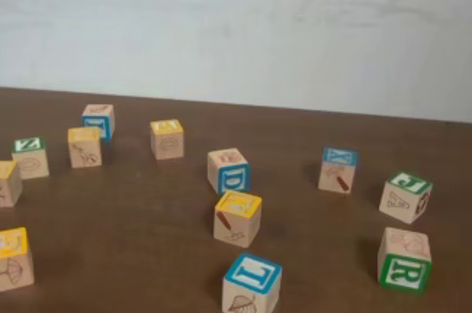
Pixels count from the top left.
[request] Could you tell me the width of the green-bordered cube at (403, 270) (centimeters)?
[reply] 3.6 centimeters
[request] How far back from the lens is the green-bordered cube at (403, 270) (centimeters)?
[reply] 33.5 centimeters
